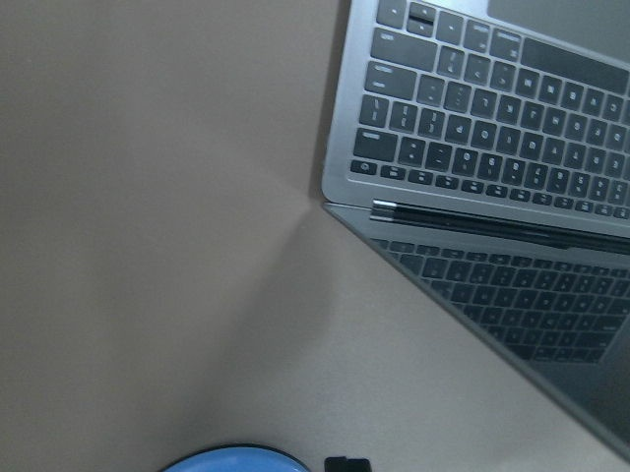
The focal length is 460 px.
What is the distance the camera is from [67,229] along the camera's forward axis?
23.2 cm

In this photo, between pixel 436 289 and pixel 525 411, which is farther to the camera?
pixel 525 411

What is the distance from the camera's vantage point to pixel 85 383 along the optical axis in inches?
9.72

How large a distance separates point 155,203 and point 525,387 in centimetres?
29.3

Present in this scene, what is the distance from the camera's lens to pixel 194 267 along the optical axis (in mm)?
254

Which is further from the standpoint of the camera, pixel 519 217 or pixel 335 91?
pixel 519 217

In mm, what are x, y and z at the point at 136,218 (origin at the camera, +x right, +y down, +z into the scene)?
(-94, -11, 241)

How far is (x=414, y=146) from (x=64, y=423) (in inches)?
9.89

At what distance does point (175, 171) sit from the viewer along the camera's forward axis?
0.244m

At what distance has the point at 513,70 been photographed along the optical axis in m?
0.286

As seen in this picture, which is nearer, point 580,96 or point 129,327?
point 129,327

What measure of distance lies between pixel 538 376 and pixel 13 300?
0.239 m

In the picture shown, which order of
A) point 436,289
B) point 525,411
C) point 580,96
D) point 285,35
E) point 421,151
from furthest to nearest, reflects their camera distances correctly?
point 525,411, point 580,96, point 421,151, point 285,35, point 436,289

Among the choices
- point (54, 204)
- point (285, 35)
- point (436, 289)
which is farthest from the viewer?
point (285, 35)

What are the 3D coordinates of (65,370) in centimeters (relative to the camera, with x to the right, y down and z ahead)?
(-13.3, 7.0, 24.3)

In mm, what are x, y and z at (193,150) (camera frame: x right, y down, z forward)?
(-65, -47, 245)

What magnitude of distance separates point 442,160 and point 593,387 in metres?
0.199

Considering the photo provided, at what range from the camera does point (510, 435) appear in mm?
347

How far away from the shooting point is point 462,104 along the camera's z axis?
0.279 meters

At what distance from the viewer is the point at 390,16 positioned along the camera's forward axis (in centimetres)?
25.7

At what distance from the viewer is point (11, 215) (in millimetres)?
224

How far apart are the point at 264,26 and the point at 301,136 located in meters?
0.061
